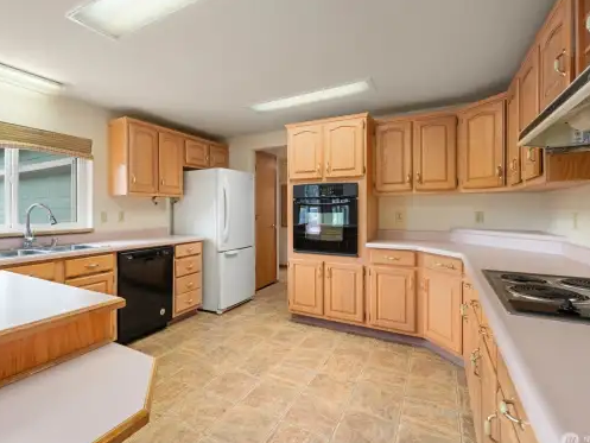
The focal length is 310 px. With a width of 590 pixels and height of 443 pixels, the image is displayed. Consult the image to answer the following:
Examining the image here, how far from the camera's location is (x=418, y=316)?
2853 millimetres

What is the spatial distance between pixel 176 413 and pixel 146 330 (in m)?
1.30

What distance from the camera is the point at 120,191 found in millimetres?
3065

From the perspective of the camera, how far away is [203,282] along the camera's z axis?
3.64 metres

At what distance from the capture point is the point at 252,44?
1.98 m

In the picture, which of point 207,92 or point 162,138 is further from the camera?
point 162,138

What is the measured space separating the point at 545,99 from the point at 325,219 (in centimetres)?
191

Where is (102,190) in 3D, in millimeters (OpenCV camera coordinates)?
(-2059, -332, 3068)

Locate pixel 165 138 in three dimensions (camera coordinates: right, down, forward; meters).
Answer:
(-1.52, -0.97, 3.40)

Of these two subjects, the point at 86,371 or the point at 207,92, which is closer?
the point at 86,371

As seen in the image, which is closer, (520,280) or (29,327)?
(29,327)

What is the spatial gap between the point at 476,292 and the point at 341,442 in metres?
1.04

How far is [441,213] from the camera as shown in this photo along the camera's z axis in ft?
10.9

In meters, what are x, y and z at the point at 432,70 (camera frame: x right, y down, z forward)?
(1.07, -1.20, 2.47)

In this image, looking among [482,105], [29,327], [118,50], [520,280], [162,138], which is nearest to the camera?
[29,327]

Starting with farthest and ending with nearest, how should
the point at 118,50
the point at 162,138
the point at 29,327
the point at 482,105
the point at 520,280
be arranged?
the point at 162,138, the point at 482,105, the point at 118,50, the point at 520,280, the point at 29,327

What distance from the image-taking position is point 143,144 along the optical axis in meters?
3.16

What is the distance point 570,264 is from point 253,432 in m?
2.06

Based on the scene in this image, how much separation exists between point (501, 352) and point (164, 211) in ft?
12.2

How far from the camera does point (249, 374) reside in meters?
2.29

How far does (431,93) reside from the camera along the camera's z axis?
294 centimetres

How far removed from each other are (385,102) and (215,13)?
81.0 inches

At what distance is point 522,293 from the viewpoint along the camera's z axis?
4.12ft
